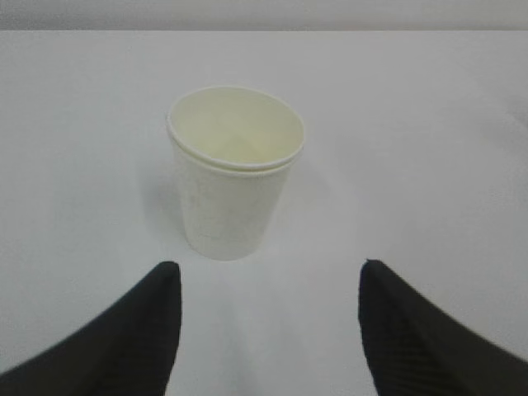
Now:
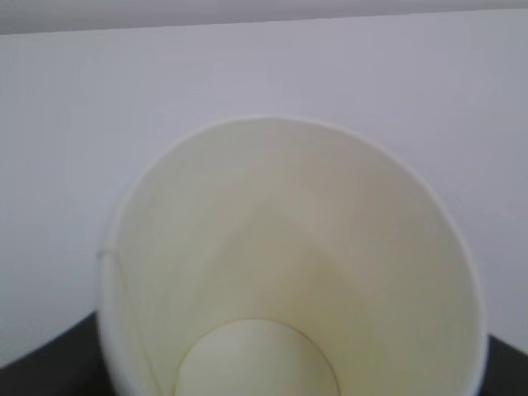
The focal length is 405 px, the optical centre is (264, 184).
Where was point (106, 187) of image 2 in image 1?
[166, 126]
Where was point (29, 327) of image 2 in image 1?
[134, 183]
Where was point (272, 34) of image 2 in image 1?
[275, 40]
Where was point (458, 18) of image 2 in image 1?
[419, 36]
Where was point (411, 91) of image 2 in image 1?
[365, 86]
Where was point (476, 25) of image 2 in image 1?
[431, 43]
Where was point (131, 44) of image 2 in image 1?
[177, 41]
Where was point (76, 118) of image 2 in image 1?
[145, 86]
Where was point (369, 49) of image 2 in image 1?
[343, 56]
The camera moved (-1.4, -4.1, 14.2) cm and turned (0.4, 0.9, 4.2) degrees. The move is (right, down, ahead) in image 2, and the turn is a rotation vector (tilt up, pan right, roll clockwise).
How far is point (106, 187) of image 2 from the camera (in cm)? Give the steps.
In image 1: (166, 126)
Lens distortion: small
With the camera's turn undone = (166, 126) rotated by (-0.4, -0.9, -4.2) degrees = (155, 136)
Parallax in y = 136 - 187 = -51 px
Pixels from centre = 136 - 184 = -48 px
Depth = (focal length · move down - pixels from centre · move ahead) / parallax = (405 · (-4.1) - (-48) · 14.2) / (-51) = (-1660.5 - (-681.6)) / (-51) = -978.9 / (-51) = 19.2 cm
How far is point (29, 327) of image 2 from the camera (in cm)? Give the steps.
In image 1: (134, 183)
Lens distortion: small
With the camera's turn undone = (134, 183) rotated by (-0.4, -0.9, -4.2) degrees = (127, 196)
Parallax in y = 196 - 327 = -131 px
Pixels from centre = 196 - 184 = 12 px
Depth = (focal length · move down - pixels from centre · move ahead) / parallax = (405 · (-4.1) - 12 · 14.2) / (-131) = (-1660.5 - 170.4) / (-131) = -1830.9 / (-131) = 14.0 cm
